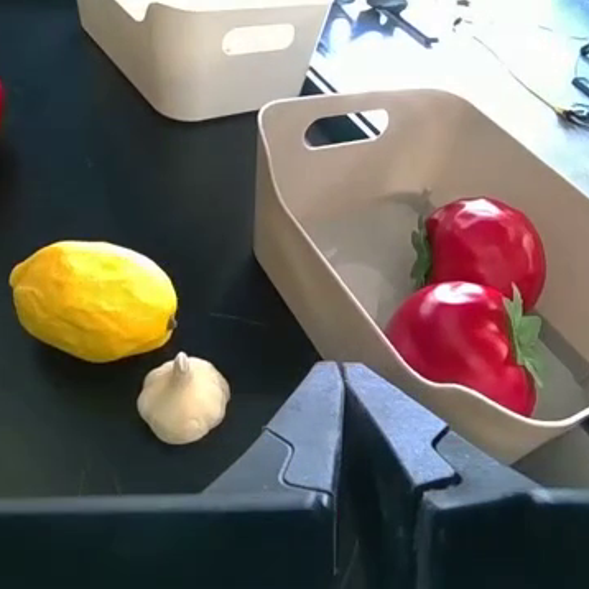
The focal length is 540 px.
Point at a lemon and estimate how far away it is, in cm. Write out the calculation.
Pixel: (96, 300)
Edges: (13, 301), (176, 301)
Size in pixels = 176 - 13 = 163 px
Actual size ≈ 6.5 cm
Distance from the camera = focal length · actual size / size in pixels = 540 · 6.5 / 163 = 21.5 cm
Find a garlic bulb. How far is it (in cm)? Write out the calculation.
Pixel: (183, 397)
Edges: (150, 426), (217, 370)
Size in pixels = √((217 - 150)² + (426 - 370)²) = 87 px
Actual size ≈ 3.4 cm
Distance from the camera = focal length · actual size / size in pixels = 540 · 3.4 / 87 = 21.1 cm
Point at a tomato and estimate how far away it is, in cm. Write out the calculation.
Pixel: (461, 334)
Edges: (398, 309), (538, 363)
Size in pixels = √((538 - 398)² + (363 - 309)²) = 150 px
Actual size ≈ 5.8 cm
Distance from the camera = focal length · actual size / size in pixels = 540 · 5.8 / 150 = 20.9 cm
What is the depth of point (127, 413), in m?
0.224
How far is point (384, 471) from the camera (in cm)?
7.3
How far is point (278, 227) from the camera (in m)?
0.257
